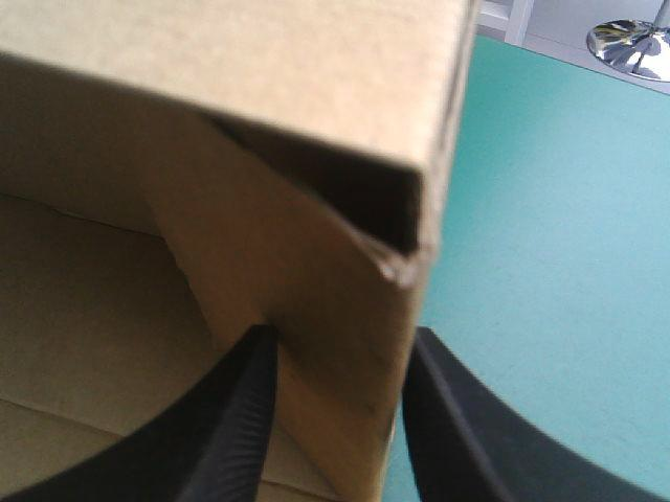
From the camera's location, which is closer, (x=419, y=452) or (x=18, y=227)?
(x=419, y=452)

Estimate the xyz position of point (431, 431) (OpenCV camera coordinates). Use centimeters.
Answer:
(1.8, 3.7, 9.4)

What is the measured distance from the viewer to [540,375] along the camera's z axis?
0.828 feet

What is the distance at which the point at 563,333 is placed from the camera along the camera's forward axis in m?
0.268

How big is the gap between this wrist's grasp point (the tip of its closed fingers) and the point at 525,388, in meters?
0.161

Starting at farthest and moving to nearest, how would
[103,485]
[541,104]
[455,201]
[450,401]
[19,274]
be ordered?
[541,104] → [455,201] → [19,274] → [450,401] → [103,485]

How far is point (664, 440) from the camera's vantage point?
0.233 metres

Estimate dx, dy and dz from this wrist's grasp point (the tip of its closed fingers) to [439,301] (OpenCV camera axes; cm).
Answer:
(5.5, 0.8, 15.7)

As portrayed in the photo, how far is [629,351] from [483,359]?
0.245 feet

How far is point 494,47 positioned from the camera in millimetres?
461

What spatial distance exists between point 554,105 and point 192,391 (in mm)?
390

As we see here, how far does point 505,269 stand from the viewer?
29.6 cm

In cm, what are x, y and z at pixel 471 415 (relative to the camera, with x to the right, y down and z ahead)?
(2.2, 3.0, 8.2)

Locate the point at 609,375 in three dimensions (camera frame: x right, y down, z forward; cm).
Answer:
(13.4, 7.3, 25.3)

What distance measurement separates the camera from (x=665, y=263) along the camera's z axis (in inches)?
11.83

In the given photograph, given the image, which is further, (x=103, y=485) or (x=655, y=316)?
(x=655, y=316)

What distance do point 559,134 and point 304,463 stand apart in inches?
11.51

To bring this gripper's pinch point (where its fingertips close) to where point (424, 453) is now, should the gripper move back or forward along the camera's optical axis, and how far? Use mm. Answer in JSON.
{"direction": "back", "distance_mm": 23}

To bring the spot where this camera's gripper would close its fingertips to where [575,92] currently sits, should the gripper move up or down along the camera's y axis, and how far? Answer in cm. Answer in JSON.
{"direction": "up", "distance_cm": 13.9}

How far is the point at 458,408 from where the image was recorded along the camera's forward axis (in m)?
0.084

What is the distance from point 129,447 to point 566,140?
37.2cm

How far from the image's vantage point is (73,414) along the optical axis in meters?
0.230

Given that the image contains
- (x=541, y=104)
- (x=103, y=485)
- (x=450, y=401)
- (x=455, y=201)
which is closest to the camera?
(x=103, y=485)

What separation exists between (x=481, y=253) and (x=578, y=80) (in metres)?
0.217

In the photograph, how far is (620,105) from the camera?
0.404 m

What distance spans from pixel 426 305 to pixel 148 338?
14.2 cm
